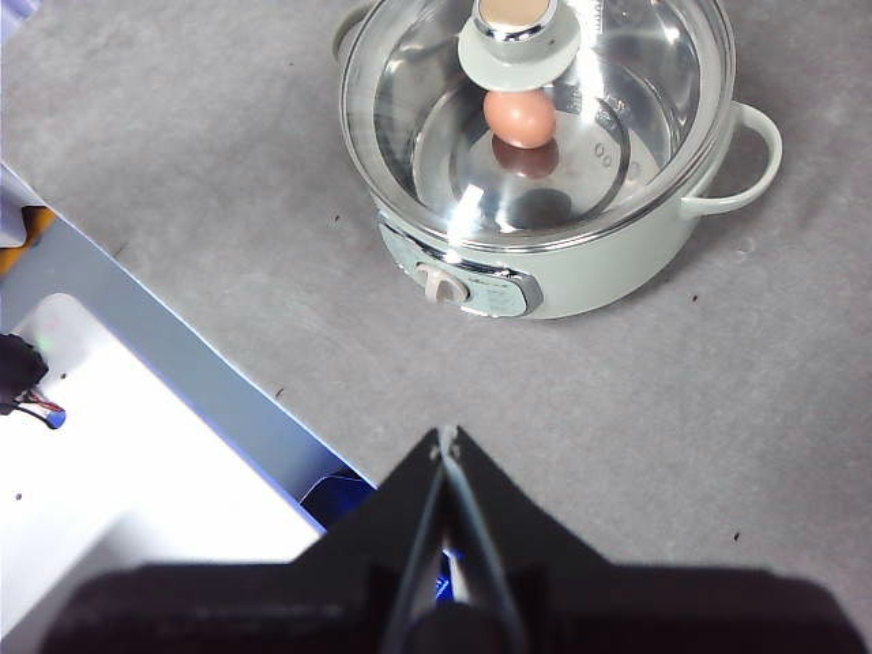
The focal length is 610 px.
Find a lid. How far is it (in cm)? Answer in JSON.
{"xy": [654, 82], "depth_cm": 43.3}
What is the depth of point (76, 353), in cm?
53.5
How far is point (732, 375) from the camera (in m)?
0.434
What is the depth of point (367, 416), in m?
0.477
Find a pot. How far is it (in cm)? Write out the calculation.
Location: (600, 273)
Endpoints: (352, 160), (781, 160)
Apparent size = 781 - 352 = 429 px
True size ≈ 25.2 cm
Distance from the camera = focal length · true size / apparent size = 610 · 25.2 / 429 = 35.8 cm
